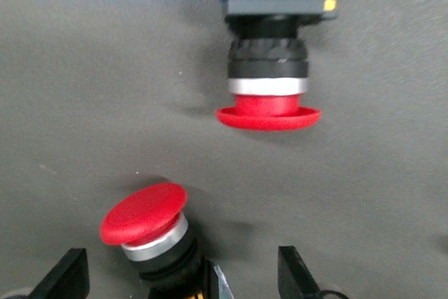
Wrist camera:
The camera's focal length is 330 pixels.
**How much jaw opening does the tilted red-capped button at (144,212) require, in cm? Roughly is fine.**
4 cm

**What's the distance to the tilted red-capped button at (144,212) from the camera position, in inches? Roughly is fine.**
5 in

